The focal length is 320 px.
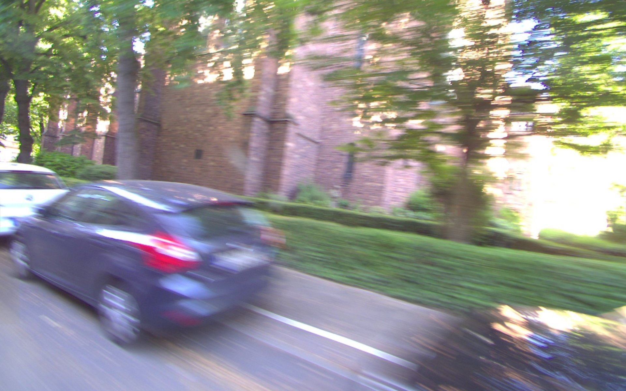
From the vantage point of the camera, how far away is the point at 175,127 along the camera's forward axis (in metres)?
20.5

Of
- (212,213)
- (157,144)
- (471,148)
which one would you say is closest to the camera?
(212,213)

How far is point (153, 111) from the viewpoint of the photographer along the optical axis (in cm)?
2123

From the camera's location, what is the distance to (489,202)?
9899 millimetres

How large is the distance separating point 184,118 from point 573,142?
64.0 feet

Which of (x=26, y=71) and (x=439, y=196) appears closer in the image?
(x=439, y=196)

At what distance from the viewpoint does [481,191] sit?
10.2 m

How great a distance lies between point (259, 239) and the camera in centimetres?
345

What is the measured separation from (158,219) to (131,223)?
0.35m

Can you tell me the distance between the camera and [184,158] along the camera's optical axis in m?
19.9

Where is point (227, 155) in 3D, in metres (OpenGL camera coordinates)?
(-4.90, 2.65, -18.03)

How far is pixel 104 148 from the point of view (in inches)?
1271

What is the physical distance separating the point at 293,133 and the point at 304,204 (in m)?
3.64

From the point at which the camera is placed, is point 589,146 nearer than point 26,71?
Yes

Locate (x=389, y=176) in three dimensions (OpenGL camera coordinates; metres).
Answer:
(4.31, 1.53, -18.52)

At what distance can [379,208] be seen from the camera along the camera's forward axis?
17.2 meters

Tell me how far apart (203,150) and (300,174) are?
5930 mm

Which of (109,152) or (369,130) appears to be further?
(109,152)

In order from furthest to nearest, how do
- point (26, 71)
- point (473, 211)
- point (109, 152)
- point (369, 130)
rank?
point (109, 152), point (26, 71), point (473, 211), point (369, 130)

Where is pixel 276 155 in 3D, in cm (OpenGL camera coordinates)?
(-190, 233, -1618)

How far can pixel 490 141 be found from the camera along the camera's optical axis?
21.0 ft

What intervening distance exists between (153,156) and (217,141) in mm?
6127

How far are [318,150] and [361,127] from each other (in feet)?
51.0
